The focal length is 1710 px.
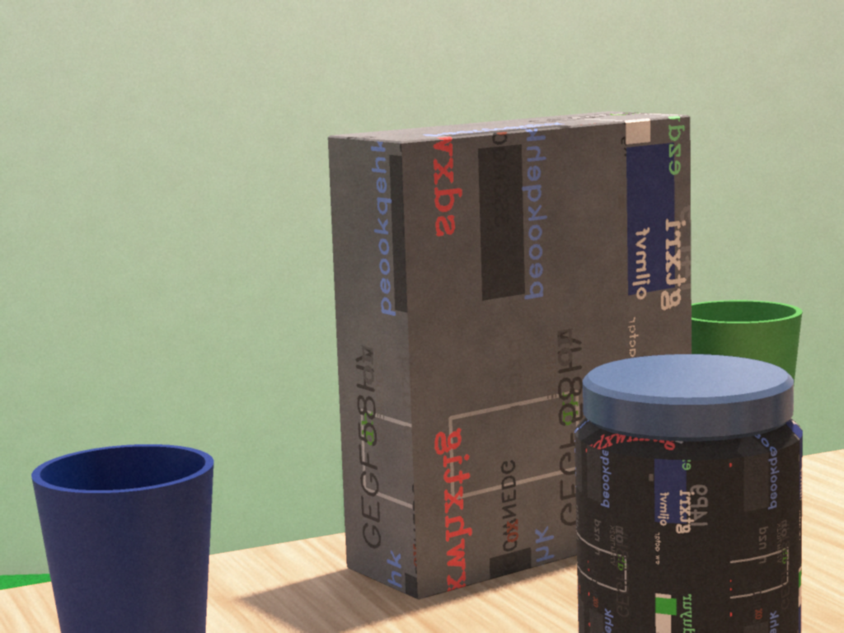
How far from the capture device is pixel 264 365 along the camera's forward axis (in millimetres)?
3443

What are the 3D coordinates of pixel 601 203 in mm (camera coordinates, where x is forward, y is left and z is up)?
(788, -83, 52)

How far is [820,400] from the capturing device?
3450 mm

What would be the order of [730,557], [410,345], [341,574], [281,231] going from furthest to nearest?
[281,231], [341,574], [410,345], [730,557]

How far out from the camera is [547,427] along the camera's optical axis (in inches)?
30.96

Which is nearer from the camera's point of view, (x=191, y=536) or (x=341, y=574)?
(x=191, y=536)

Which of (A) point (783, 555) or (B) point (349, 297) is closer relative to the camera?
(A) point (783, 555)

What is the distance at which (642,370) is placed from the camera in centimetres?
60.7

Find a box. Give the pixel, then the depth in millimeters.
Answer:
[493, 325], 760 millimeters

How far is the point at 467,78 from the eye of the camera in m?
3.34

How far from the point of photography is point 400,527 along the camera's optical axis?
758 mm

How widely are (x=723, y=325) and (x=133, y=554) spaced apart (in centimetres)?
37.2

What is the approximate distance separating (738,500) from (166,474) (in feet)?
0.72

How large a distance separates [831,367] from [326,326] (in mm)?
1017

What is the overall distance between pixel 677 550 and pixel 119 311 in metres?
2.94

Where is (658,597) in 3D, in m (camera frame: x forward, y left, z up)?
(0.575, -0.079, -0.095)

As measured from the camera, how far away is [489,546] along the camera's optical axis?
775 millimetres

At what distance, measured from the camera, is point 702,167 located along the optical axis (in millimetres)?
3365
